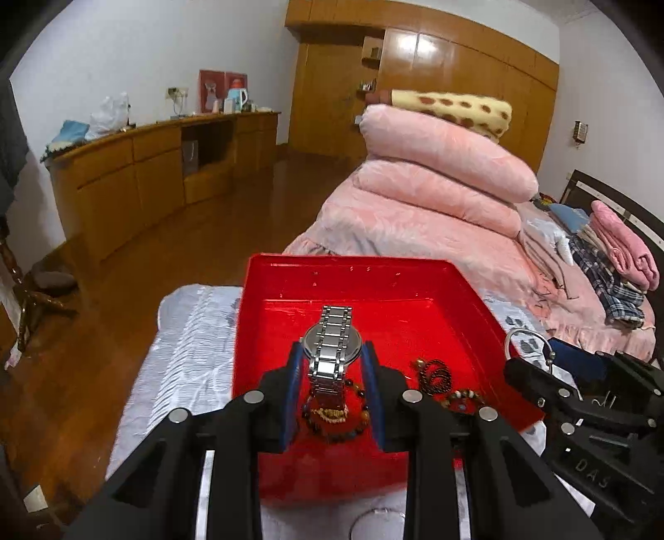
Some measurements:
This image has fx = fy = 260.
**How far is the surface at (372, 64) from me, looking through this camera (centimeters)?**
about 243 cm

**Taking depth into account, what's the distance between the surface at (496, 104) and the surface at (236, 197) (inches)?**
about 68 in

